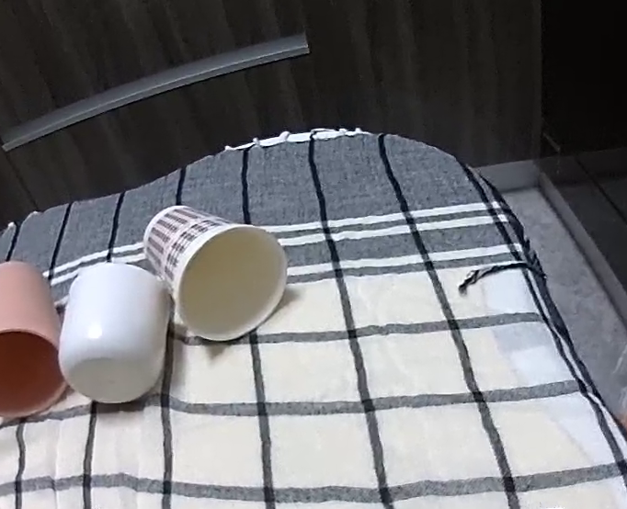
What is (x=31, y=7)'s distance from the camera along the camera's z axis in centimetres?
80.8

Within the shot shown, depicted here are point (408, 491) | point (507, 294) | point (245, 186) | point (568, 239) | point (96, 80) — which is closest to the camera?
point (408, 491)

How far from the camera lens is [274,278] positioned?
357mm

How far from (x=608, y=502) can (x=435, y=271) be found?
7.23 inches

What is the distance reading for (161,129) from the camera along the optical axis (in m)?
1.00

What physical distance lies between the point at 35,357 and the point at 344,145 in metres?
0.31

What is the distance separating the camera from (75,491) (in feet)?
0.95

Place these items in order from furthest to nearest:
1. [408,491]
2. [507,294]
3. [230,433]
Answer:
[507,294], [230,433], [408,491]

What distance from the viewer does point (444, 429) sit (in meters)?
0.27

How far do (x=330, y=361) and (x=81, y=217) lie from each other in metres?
0.32

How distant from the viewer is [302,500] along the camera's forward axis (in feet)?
0.85

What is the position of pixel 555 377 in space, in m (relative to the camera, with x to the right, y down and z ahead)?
(0.132, 0.063, 0.283)

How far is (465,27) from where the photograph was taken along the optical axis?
921 mm

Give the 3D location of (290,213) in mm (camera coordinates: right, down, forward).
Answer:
(-18, -32, 441)

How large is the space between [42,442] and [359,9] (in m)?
0.82

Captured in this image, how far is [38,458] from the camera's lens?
0.31 meters

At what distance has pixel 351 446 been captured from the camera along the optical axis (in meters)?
0.28

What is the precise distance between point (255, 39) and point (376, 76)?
222mm

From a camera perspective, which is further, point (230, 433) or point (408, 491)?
point (230, 433)

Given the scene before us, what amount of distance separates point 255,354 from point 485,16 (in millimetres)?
818

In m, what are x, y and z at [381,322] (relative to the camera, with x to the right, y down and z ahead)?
(0.041, 0.041, 0.339)

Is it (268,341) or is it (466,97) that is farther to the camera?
(466,97)

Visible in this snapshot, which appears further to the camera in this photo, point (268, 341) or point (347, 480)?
point (268, 341)
